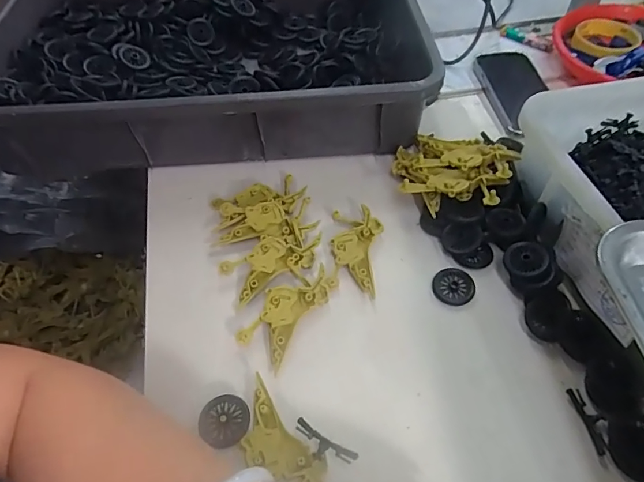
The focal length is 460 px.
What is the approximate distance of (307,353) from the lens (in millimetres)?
379

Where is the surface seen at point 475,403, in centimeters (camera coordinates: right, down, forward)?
(12.2, 12.9, 36.0)

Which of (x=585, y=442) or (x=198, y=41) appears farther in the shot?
(x=198, y=41)

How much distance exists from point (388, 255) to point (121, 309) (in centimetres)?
55.5

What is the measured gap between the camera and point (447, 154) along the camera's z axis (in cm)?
46.6

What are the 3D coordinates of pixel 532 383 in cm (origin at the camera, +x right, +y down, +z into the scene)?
(16.8, 11.4, 36.5)

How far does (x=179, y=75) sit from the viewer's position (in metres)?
0.56

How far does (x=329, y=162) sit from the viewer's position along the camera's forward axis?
52.4 cm

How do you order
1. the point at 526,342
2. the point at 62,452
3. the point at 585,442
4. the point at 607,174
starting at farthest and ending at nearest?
the point at 607,174
the point at 526,342
the point at 585,442
the point at 62,452

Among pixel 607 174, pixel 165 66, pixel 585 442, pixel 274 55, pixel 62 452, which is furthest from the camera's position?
pixel 274 55

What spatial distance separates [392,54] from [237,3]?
231 millimetres

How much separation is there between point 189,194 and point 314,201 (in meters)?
0.14

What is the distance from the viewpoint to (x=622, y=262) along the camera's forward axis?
0.30 meters

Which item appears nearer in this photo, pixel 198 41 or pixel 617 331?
pixel 617 331

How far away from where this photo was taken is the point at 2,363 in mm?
270

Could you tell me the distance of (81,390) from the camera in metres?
0.29

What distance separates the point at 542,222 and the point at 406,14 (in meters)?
0.30

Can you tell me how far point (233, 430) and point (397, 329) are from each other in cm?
15.7

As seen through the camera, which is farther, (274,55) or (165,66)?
(274,55)

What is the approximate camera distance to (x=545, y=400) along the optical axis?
356mm

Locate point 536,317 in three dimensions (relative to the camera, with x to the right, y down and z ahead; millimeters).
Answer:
(183, 66, 388)

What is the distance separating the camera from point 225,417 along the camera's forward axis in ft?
1.13

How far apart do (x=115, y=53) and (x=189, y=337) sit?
370 millimetres
